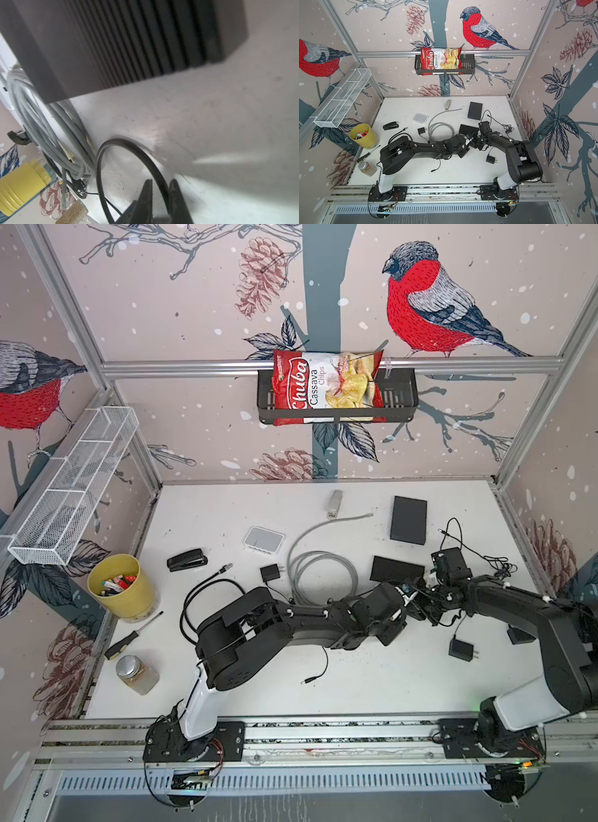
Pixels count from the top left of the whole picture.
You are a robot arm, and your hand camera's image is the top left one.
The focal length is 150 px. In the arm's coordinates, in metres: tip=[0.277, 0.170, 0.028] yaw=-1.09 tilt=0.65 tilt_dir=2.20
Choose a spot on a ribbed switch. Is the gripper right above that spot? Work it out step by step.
Ribbed switch: at (122, 32)
Going straight down, the gripper lands at: (172, 169)
Offset right in the picture ~ -0.002 m
Offset up in the picture ~ 0.087 m
Picture right, in the arm's axes = (cos(yaw), sin(yaw)) = (cos(-1.09), sin(-1.09)) = (0.462, -0.887)
Picture up, in the arm's axes = (-sin(yaw), cos(yaw)) = (0.887, 0.462)
Move = offset right * picture right + offset up * picture up = -0.002 * (0.462, -0.887) + 0.087 * (0.887, 0.462) = (0.076, 0.042) m
Target = tip + move = (0.277, 0.170) + (0.076, 0.042) = (0.353, 0.212) m
Distance to move = sqrt(0.076**2 + 0.042**2) = 0.087 m
Lined up (within 0.02 m)? 0.087 >= 0.02, so no
